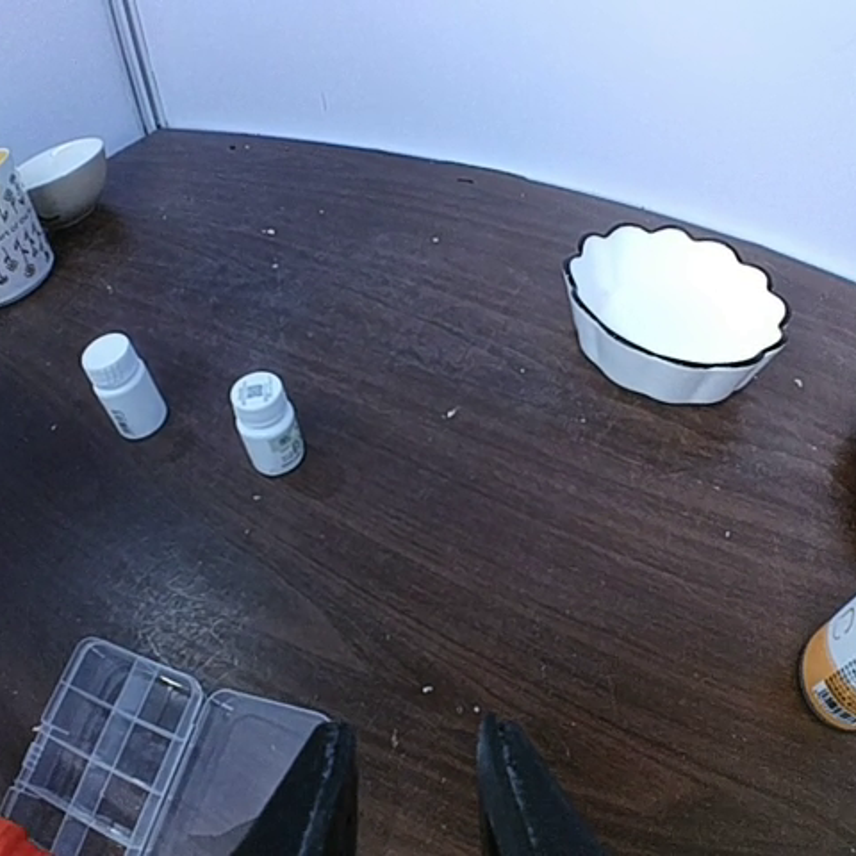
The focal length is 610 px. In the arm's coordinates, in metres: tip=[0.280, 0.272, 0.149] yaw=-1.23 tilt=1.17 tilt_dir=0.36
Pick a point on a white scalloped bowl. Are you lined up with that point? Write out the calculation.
White scalloped bowl: at (680, 321)
Going straight down, the gripper lands at: (441, 822)
Gap right in the picture ~ 0.167 m
Gap up in the picture ~ 0.267 m
Picture right, in the arm's axes = (cos(yaw), sin(yaw)) = (cos(-1.23), sin(-1.23)) = (0.334, -0.942)
Picture up, in the arm's axes = (-sin(yaw), cos(yaw)) = (0.942, 0.334)
Move = gap right * picture right + gap up * picture up = 0.167 * (0.334, -0.942) + 0.267 * (0.942, 0.334) = (0.307, -0.068) m
New position = tip + move = (0.280, 0.272) + (0.307, -0.068) = (0.587, 0.204) m
Distance to move = sqrt(0.307**2 + (-0.068)**2) = 0.314 m
Lined up (within 0.02 m)? 0.314 >= 0.02, so no
